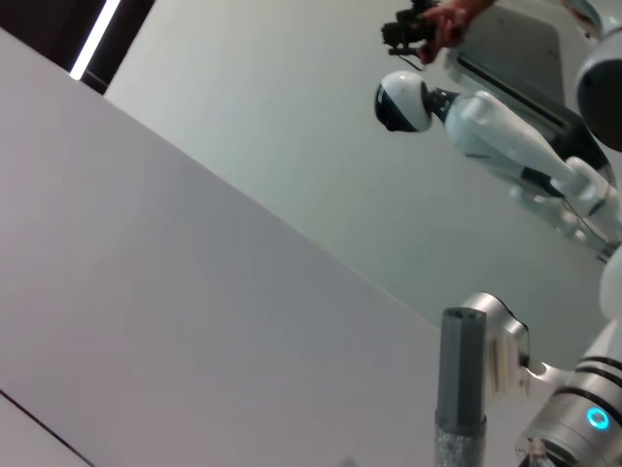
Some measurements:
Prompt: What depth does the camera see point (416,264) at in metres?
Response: 2.58 metres.

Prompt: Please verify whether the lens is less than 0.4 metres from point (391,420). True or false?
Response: False.

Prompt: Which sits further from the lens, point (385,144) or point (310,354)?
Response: Point (385,144).

